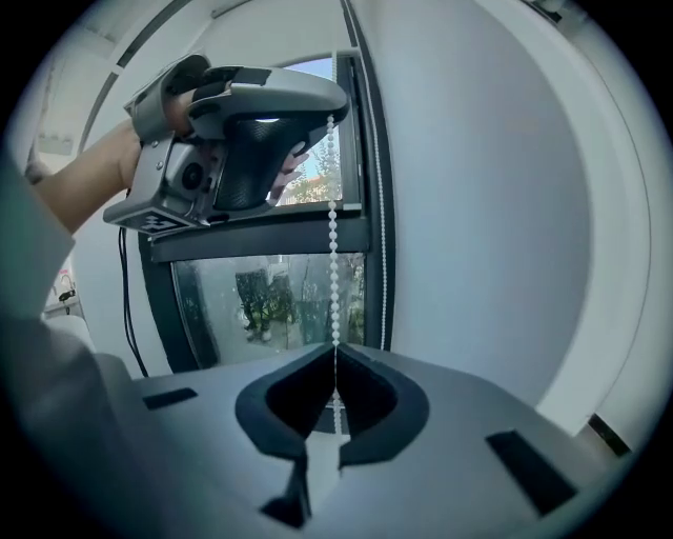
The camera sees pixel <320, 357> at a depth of 8.6 cm.
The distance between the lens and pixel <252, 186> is 9.6 cm.
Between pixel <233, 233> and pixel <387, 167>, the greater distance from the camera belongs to pixel <233, 233>.
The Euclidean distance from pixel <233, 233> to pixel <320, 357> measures 34.2 cm.
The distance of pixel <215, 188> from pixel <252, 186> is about 2.8 cm.
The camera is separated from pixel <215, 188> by 8.9 cm.
